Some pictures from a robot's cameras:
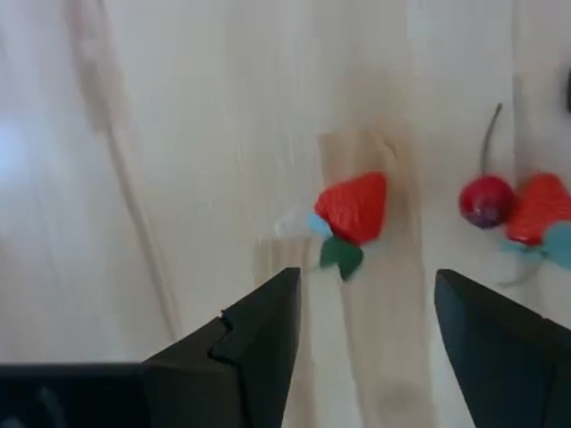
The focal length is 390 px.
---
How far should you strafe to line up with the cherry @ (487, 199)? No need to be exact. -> Right 2 inches
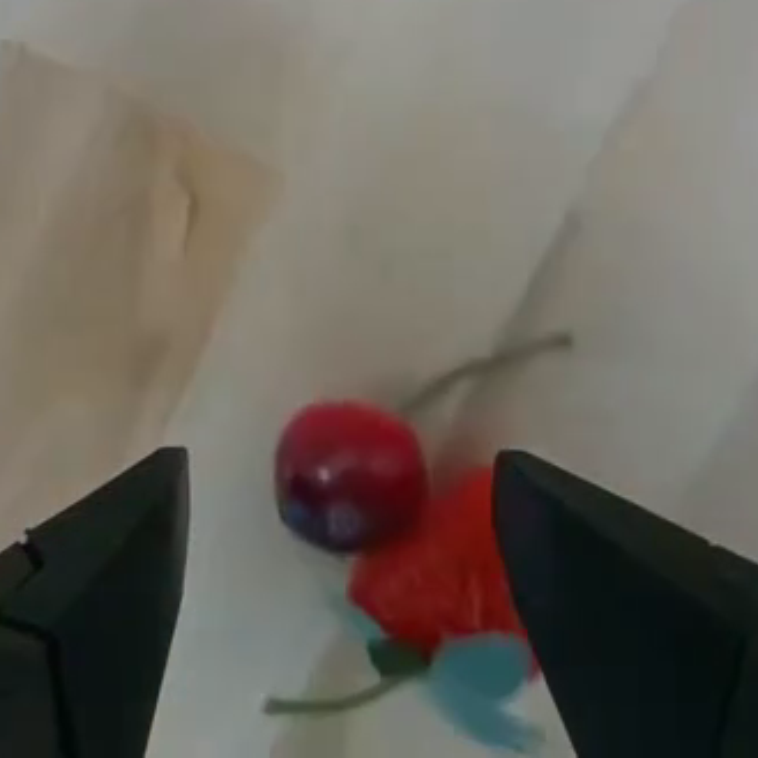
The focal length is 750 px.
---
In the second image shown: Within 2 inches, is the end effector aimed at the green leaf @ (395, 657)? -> Yep
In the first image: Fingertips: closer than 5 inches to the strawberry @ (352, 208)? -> Yep
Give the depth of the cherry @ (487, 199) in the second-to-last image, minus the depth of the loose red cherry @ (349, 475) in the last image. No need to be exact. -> 2 inches
